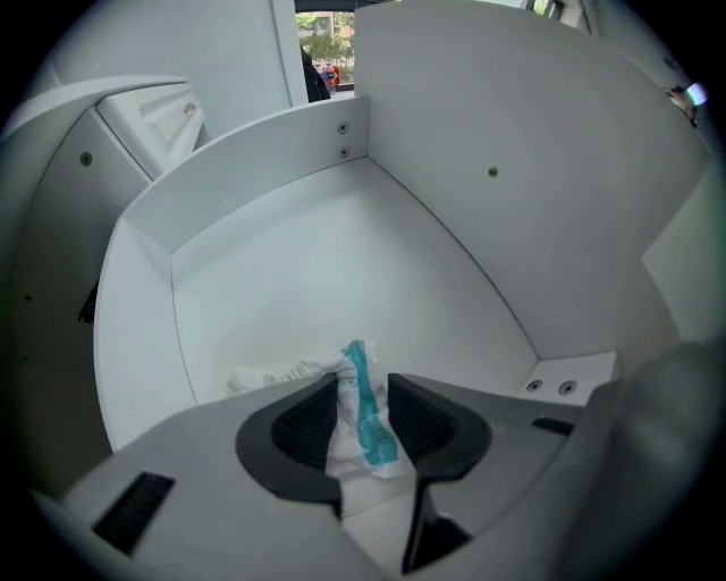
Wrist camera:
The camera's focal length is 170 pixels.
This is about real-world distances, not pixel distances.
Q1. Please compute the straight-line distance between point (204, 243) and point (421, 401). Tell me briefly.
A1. Straight line: 25.8 cm.

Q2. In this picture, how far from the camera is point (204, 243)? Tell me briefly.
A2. Close to 16.1 cm.

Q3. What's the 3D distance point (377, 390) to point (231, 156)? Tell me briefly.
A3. Best guess: 26.8 cm.

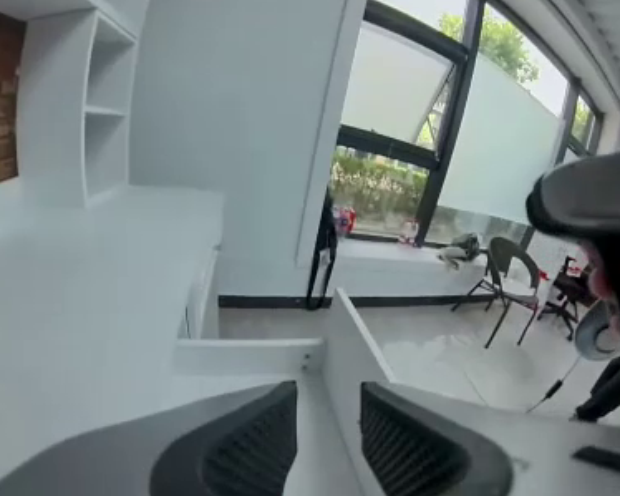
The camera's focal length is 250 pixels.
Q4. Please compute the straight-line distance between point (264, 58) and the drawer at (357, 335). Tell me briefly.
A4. Straight line: 121.6 cm.

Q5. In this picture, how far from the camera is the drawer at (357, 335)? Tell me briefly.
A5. Close to 34.4 cm.

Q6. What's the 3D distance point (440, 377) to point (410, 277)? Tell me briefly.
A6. Best guess: 74.3 cm.

